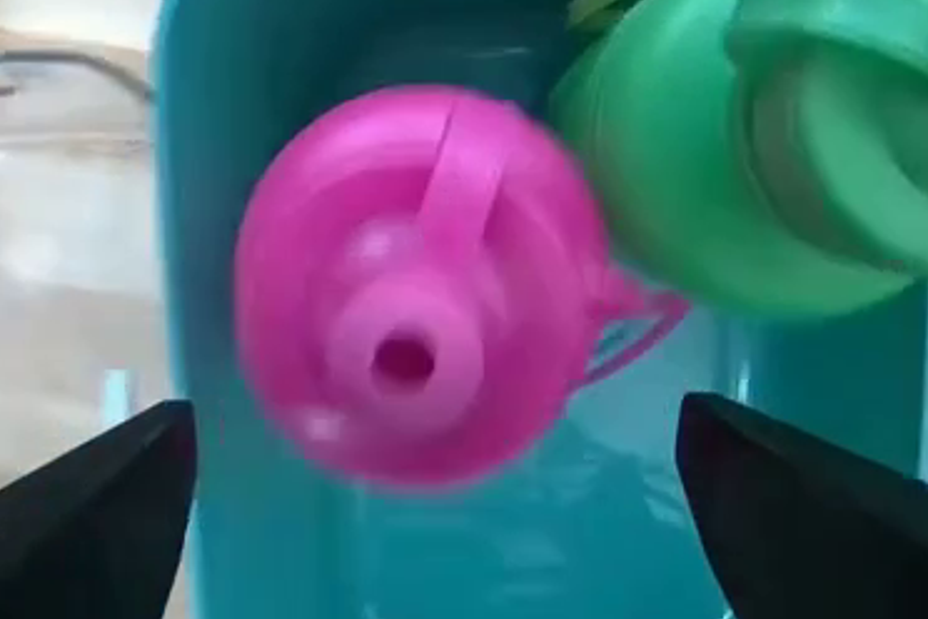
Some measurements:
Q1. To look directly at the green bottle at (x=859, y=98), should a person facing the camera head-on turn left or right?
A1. left

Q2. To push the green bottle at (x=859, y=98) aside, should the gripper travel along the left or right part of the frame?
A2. right

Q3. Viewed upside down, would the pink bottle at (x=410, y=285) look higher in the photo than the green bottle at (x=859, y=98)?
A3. yes

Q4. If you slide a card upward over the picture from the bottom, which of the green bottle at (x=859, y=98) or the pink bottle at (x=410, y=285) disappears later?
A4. the green bottle

